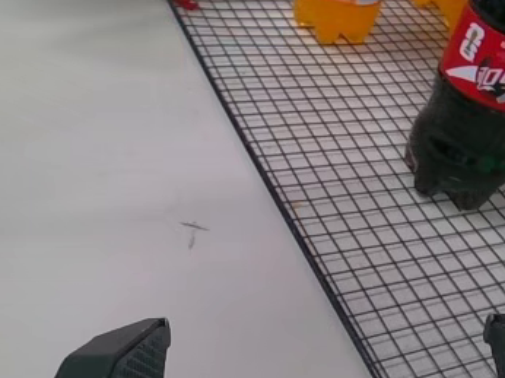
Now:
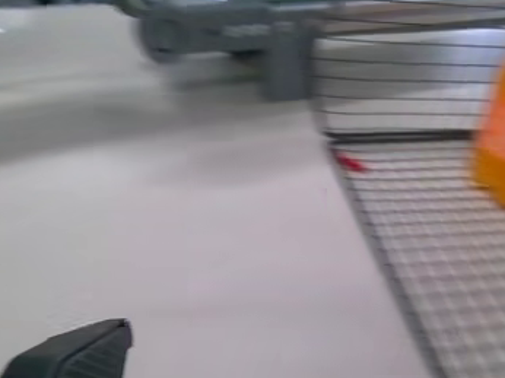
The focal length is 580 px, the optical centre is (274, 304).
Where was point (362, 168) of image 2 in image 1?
[194, 6]
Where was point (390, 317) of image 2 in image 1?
[222, 133]
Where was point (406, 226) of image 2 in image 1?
[237, 59]
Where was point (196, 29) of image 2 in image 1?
out of view
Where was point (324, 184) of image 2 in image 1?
[158, 20]
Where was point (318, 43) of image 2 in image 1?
out of view
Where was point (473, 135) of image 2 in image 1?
out of view
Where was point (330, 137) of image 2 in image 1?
out of view
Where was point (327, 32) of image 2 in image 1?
out of view
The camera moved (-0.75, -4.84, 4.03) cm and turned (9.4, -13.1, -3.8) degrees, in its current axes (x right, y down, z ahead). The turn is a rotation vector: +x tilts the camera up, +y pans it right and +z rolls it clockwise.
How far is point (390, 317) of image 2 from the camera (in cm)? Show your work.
Same point in image 1: (222, 133)
Lens distortion: small
With the camera's turn undone = (222, 133) rotated by (-9.4, 13.1, 3.8) degrees = (363, 233)
Disparity in y = 233 - 317 = -84 px
Pixels from centre = 233 - 304 = -71 px
Depth = (focal length × move down - pixels from centre × move ahead) / disparity = (580 × (-4.84) - (-71) × 4.03) / (-84) = (-2807.2 - (-286.13)) / (-84) = -2521.07 / (-84) = 30.0 cm
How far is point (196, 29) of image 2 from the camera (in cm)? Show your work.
Same point in image 1: out of view, so can't triangulate
Estimated depth ≈ 40.0 cm
